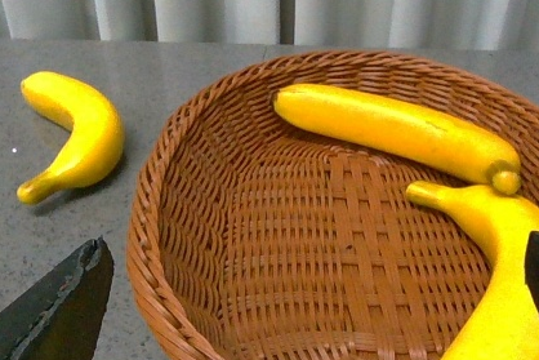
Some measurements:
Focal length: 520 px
Scanning sideways across the image, starting from which edge, right or left, would the largest banana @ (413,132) turn up sooner? right
In the camera's view, would moving the gripper a little to the right bring it sideways nearer to the largest banana? yes
